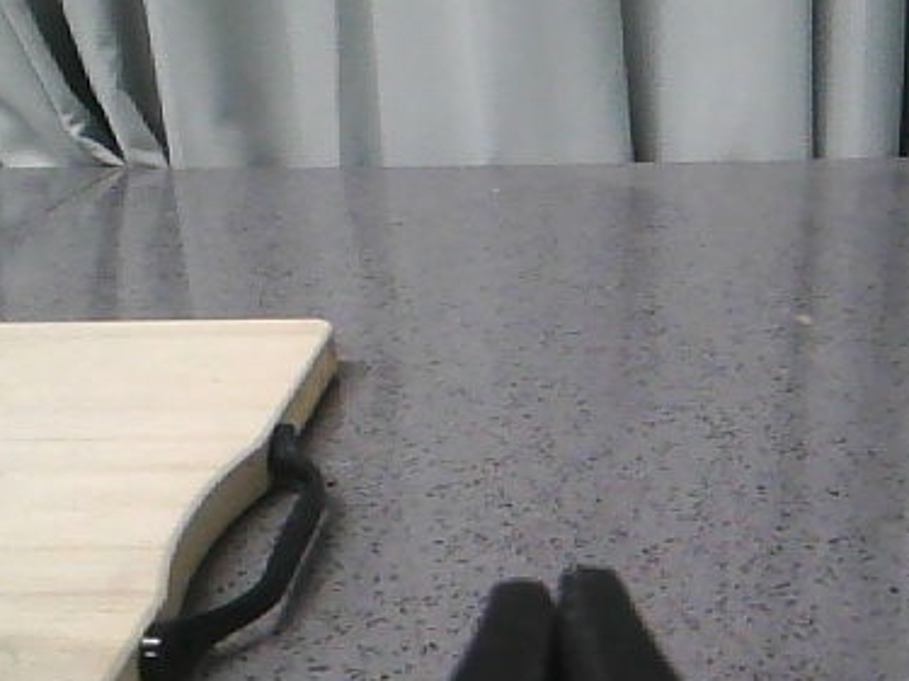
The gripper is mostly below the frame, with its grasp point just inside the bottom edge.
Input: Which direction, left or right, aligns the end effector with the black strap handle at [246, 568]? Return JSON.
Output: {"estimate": "left"}
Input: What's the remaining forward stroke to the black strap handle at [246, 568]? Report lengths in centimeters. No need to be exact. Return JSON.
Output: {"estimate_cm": 18}
